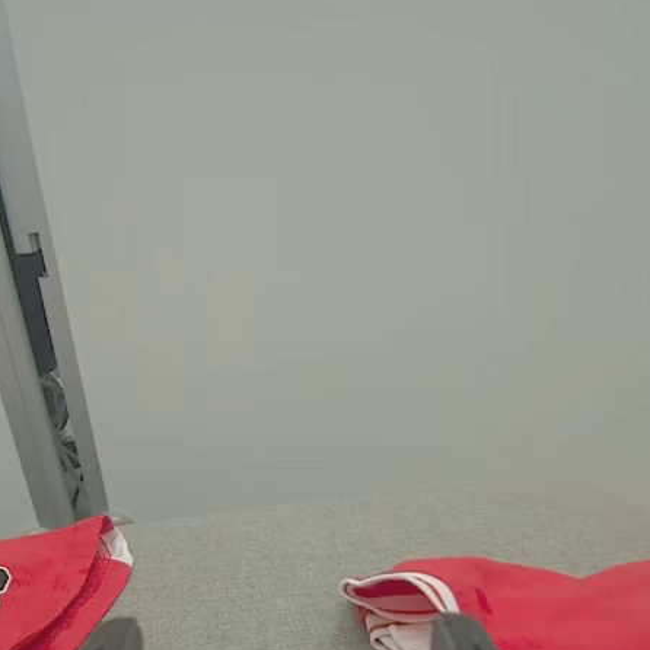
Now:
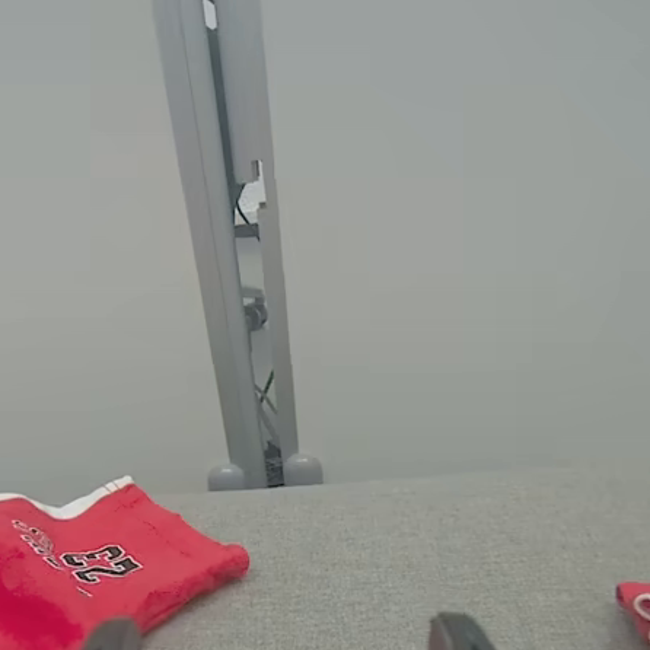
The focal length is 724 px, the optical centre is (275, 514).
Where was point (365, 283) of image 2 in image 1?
[155, 344]
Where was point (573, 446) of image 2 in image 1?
[369, 490]
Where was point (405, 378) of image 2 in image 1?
[205, 433]
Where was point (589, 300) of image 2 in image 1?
[363, 354]
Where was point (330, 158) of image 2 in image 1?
[108, 227]
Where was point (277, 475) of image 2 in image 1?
hidden
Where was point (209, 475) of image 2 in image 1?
hidden
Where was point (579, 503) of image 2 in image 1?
[333, 522]
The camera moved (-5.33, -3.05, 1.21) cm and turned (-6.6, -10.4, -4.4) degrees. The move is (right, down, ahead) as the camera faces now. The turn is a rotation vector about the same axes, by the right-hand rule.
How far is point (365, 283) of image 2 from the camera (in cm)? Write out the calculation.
Match in image 1: (155, 344)
Lens distortion: small
Without the rotation = (155, 344) rotated by (6.6, 10.4, 4.4) degrees = (303, 252)
Parallax in x = 303 − 365 = -62 px
Pixels from centre = 303 − 275 = 28 px
Depth = (focal length × move right − pixels from centre × move ahead) / parallax = (724 × (-5.33) − 28 × 1.21) / (-62) = (-3858.92 − 33.88) / (-62) = -3892.8 / (-62) = 62.8 cm
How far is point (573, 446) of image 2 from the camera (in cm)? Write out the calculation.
Match in image 1: (369, 490)
Lens distortion: small
Without the rotation = (369, 490) rotated by (6.6, 10.4, 4.4) degrees = (514, 416)
Parallax in x = 514 − 573 = -59 px
Pixels from centre = 514 − 275 = 239 px
Depth = (focal length × move right − pixels from centre × move ahead) / parallax = (724 × (-5.33) − 239 × 1.21) / (-59) = (-3858.92 − 289.19) / (-59) = -4148.11 / (-59) = 70.3 cm
